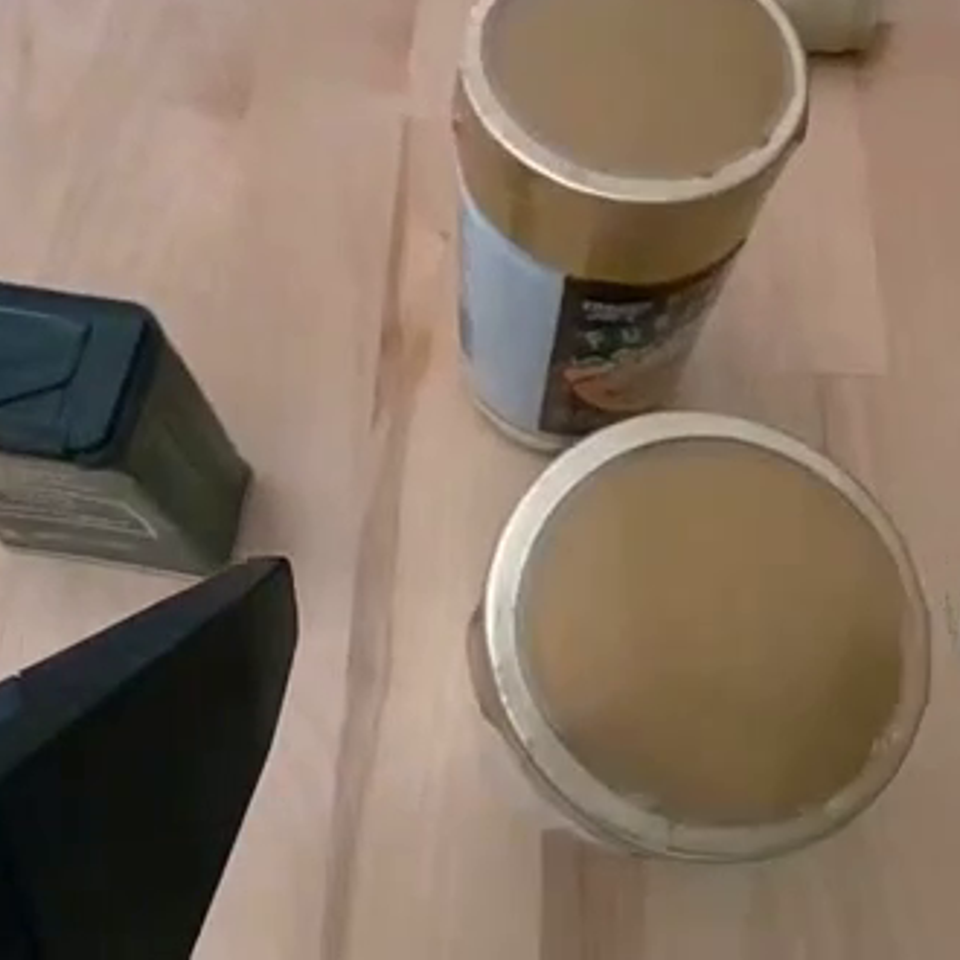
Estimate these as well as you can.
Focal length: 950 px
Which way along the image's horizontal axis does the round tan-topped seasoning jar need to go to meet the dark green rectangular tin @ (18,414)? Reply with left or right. left
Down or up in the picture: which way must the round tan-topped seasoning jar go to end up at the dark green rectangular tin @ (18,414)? up
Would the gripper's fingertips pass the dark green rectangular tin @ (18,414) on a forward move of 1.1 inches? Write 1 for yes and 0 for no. 0
